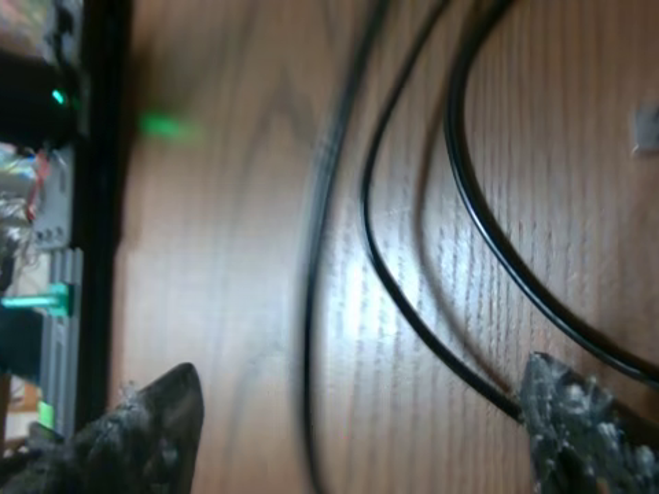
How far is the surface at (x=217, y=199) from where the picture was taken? 24.2 centimetres.
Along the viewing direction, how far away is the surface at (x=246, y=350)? 21.9 centimetres.
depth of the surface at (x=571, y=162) 12.9 centimetres.
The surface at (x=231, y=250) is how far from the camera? 23.1 centimetres.
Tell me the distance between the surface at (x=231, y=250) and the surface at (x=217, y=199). 3.1 centimetres.
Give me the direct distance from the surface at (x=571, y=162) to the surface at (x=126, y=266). 27.4 centimetres.
